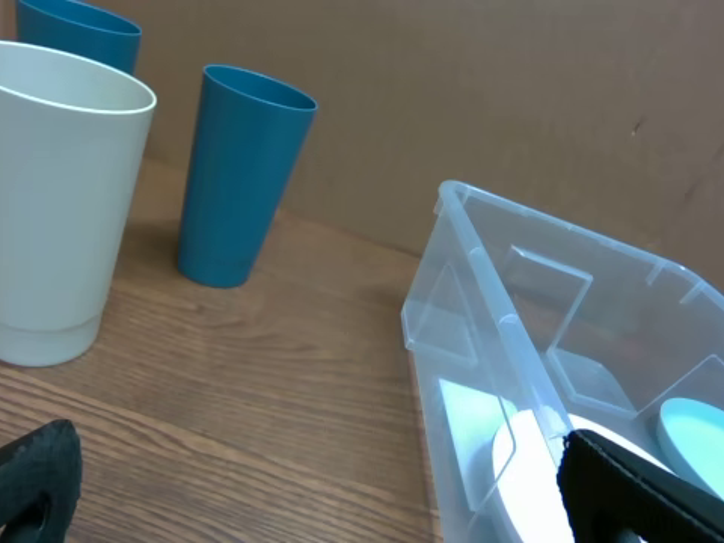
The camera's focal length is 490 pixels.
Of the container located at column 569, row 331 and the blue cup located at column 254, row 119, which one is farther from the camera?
the container

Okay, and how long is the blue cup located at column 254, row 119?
180 millimetres

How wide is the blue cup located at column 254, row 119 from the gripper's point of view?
74 millimetres

